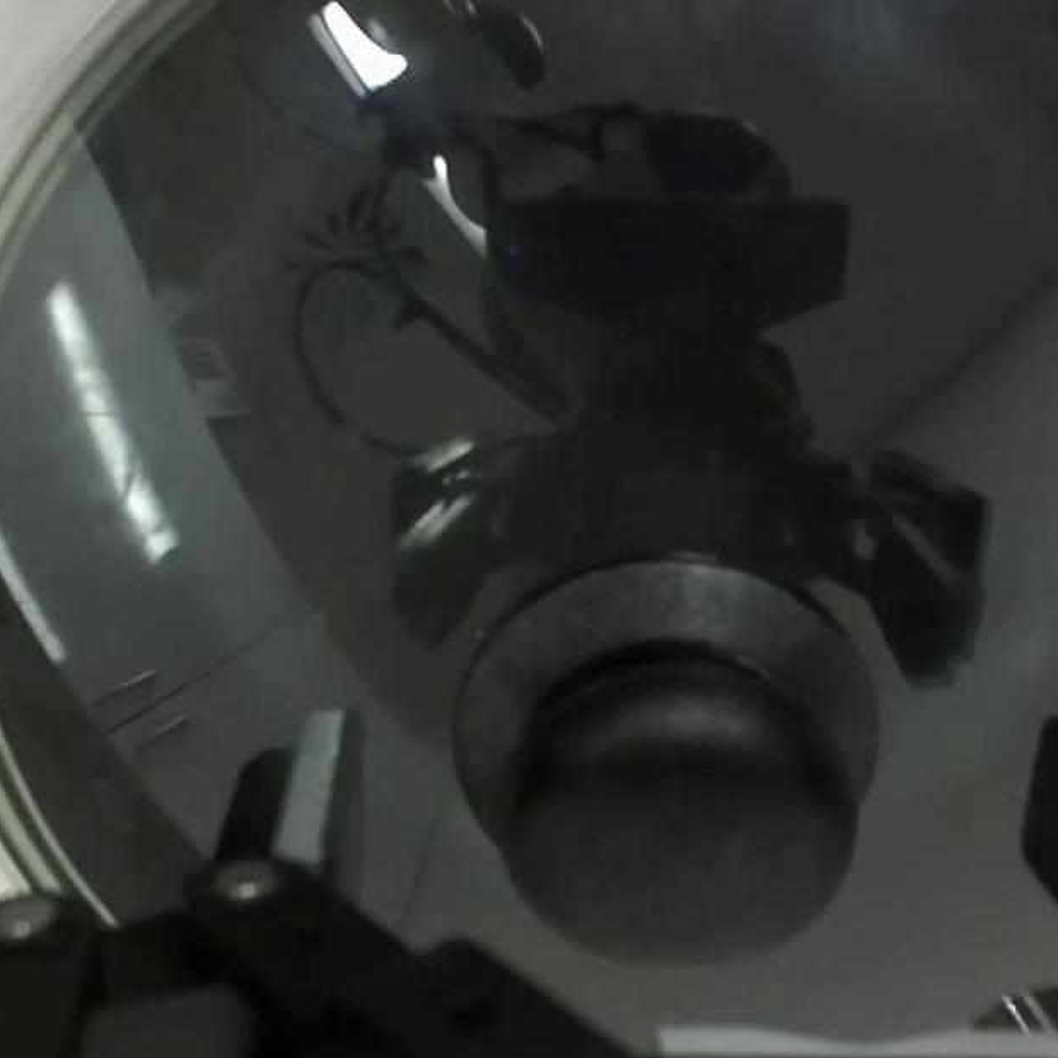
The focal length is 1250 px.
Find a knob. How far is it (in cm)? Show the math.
Location: (680, 821)
Endpoints: (529, 739), (833, 891)
Size in the image = sqrt((833 - 529)**2 + (891 - 739)**2) = 340 px
Real size ~ 4.4 cm
Depth = focal length * real size / size in the image = 1250 * 4.4 / 340 = 16.2 cm
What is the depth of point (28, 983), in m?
0.101
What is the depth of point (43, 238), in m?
0.197
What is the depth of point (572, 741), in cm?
16.4
